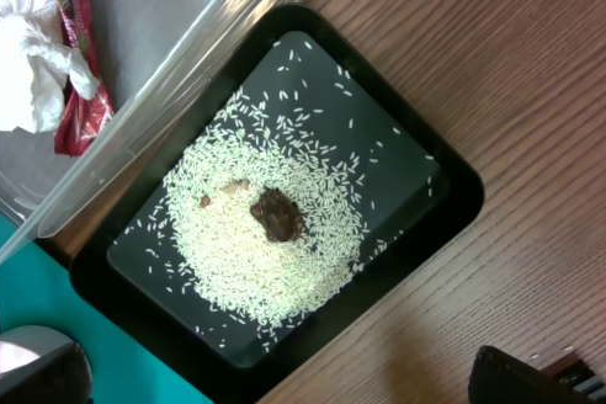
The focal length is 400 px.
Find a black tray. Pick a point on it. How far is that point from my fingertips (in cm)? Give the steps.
Where the fingertips would meet: pixel (276, 367), depth ~ 9.5 cm
Black tray: pixel (424, 189), depth ~ 30.0 cm
Ahead = object depth - fingertip depth = 30.0 - 9.5 = 20.5 cm
Right of the fingertips ~ 11.1 cm
Down from the fingertips ~ -5.8 cm
Straight-line distance = sqrt(ahead**2 + right**2 + down**2) = sqrt(20.5**2 + 11.1**2 + (-5.8)**2) = 24.0 cm
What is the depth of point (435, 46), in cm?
27.0
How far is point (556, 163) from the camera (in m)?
0.286
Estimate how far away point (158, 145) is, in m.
0.308
